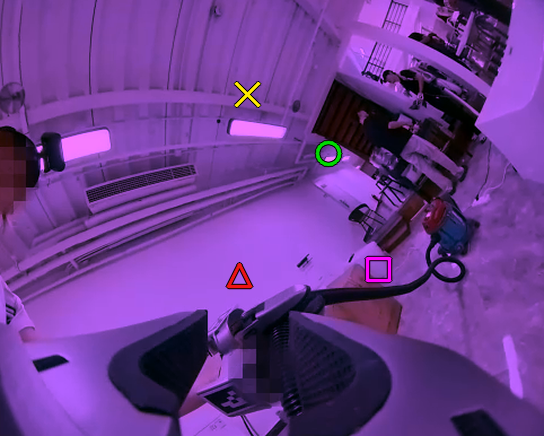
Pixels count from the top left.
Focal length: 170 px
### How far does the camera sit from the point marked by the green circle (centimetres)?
About 546 cm from the camera.

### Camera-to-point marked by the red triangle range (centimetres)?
Maybe 203 cm.

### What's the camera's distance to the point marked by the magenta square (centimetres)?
Depth: 229 cm.

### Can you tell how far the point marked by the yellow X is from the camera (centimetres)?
Around 205 cm.

